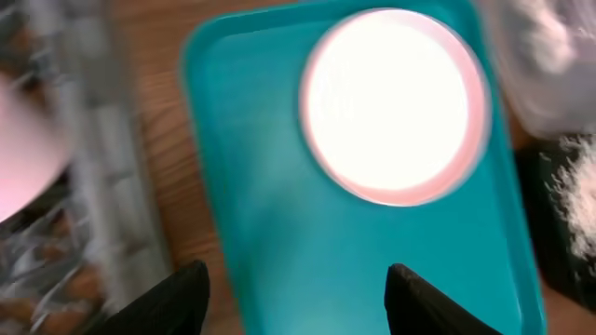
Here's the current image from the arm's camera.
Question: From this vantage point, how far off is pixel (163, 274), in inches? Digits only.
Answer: 10.4

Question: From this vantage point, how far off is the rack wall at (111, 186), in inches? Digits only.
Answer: 9.9

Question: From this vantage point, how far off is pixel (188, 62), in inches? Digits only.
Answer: 10.4

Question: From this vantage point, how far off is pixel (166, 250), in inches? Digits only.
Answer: 10.6

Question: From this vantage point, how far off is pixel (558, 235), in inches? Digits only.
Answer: 11.7

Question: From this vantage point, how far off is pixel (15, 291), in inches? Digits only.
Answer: 9.5

